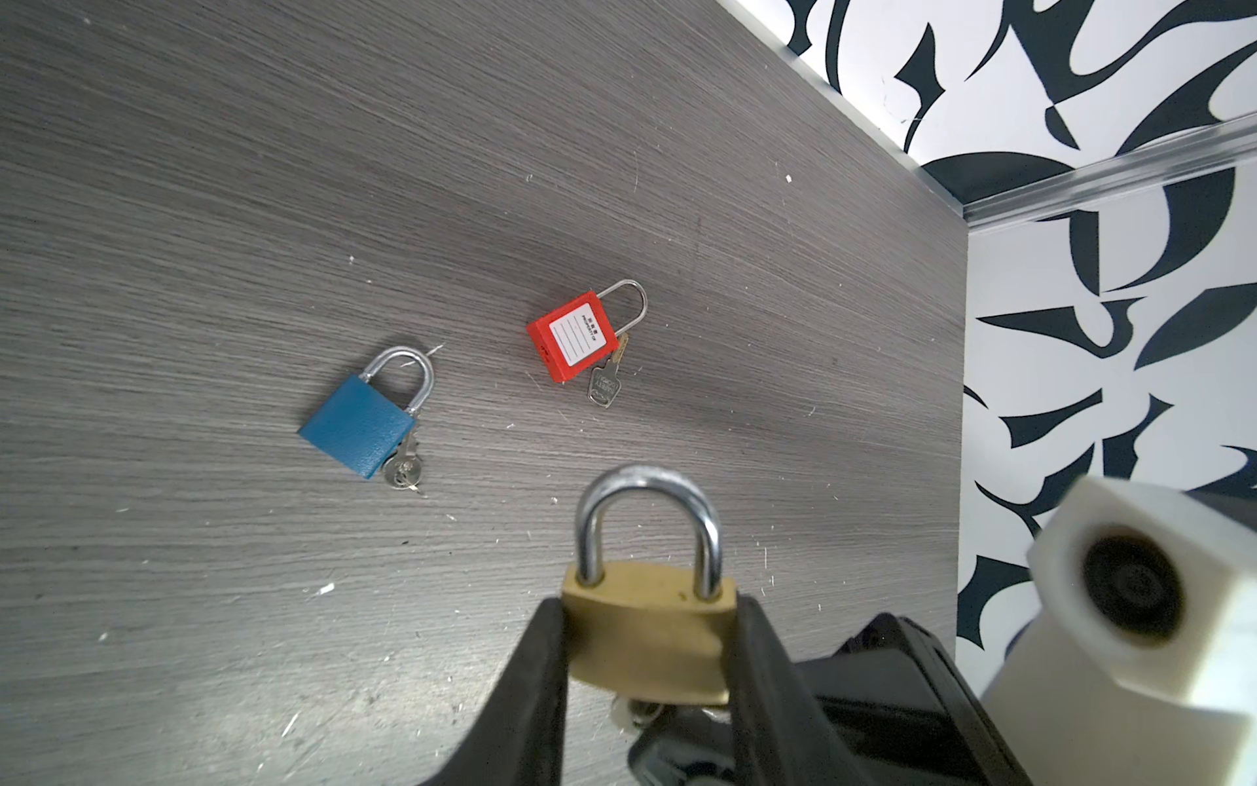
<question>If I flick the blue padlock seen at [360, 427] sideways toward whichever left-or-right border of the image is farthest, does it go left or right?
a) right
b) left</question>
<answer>a) right</answer>
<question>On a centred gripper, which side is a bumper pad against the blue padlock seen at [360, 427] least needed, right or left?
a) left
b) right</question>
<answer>b) right</answer>
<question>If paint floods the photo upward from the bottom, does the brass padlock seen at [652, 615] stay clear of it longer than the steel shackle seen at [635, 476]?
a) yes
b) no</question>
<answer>b) no</answer>
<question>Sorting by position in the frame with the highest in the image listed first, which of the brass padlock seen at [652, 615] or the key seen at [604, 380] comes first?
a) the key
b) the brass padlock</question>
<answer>a) the key</answer>
